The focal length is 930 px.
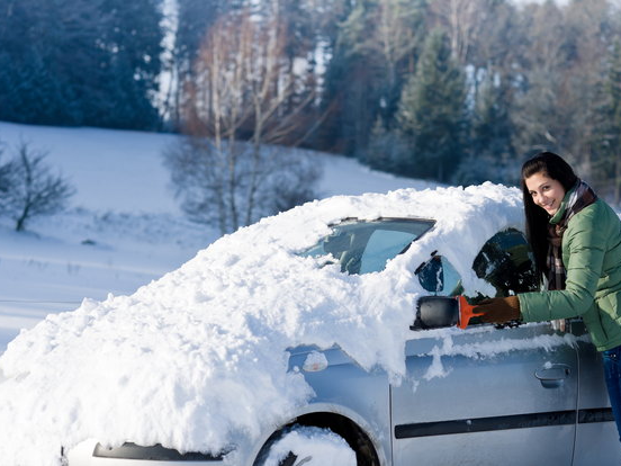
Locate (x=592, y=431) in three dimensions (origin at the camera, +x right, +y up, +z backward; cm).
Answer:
(142, -100, -465)

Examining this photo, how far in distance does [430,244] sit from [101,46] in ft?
202

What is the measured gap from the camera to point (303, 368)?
3920mm

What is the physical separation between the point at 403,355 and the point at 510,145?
54.0 m

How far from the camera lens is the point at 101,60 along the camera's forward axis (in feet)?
205

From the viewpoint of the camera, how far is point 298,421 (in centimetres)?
399

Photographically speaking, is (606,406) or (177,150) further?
(177,150)

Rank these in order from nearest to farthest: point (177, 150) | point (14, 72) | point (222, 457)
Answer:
point (222, 457) → point (177, 150) → point (14, 72)

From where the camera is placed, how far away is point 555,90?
5603 cm

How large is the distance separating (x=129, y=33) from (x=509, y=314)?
212ft

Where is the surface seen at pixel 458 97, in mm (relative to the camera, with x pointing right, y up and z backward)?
(8778, 8046, -55030)

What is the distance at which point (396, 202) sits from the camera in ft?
16.6

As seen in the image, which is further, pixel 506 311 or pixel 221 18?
pixel 221 18

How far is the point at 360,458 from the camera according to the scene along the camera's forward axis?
4.12m

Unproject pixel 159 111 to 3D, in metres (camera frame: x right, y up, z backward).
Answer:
(-10.77, 8.62, -67.06)

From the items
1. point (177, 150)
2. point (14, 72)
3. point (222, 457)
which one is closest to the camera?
point (222, 457)

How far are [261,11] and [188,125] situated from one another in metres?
34.3

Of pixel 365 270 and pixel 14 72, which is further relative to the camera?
pixel 14 72

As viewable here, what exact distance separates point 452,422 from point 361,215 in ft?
4.38

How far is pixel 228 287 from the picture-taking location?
4.46m

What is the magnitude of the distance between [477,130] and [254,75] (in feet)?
92.1

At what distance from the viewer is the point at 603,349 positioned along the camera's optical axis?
14.4 feet

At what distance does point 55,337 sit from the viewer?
443 cm
